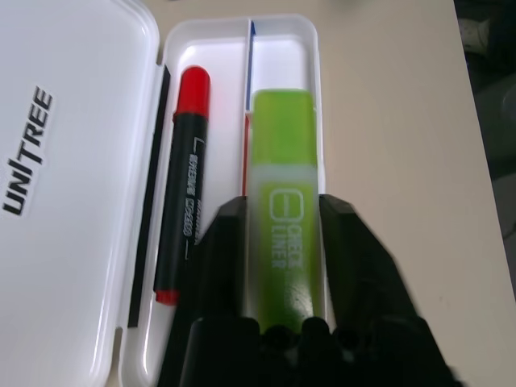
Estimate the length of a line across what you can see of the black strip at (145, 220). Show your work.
True span ~ 14.1 cm
Edges: (132, 326), (166, 68)
Span in the image = sqrt((166 - 132)**2 + (326 - 68)**2) = 260 px
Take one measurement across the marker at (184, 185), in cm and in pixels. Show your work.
True span ~ 1.7 cm
Edges: (167, 183), (201, 187)
Span in the image = sqrt((201 - 167)**2 + (187 - 183)**2) = 34 px
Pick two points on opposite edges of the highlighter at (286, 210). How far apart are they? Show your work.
True span ~ 2.4 cm
Edges: (248, 210), (318, 210)
Span in the image = 318 - 248 = 70 px
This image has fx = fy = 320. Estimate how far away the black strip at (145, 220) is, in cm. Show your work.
Distance = focal length * true span / span in the image = 320 * 14.1 / 260 = 17.4 cm
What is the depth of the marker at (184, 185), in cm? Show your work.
Distance = focal length * true span / span in the image = 320 * 1.7 / 34 = 16.0 cm
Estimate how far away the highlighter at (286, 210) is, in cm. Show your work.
Distance = focal length * true span / span in the image = 320 * 2.4 / 70 = 11.0 cm
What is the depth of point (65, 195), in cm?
13.6
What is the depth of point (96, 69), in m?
0.157
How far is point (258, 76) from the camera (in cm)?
18.4
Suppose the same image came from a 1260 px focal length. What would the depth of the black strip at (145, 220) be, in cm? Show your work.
Distance = focal length * true span / span in the image = 1260 * 14.1 / 260 = 68.3 cm
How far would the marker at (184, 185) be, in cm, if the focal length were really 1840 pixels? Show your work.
Distance = focal length * true span / span in the image = 1840 * 1.7 / 34 = 92.0 cm
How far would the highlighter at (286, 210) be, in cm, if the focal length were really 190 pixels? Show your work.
Distance = focal length * true span / span in the image = 190 * 2.4 / 70 = 6.5 cm
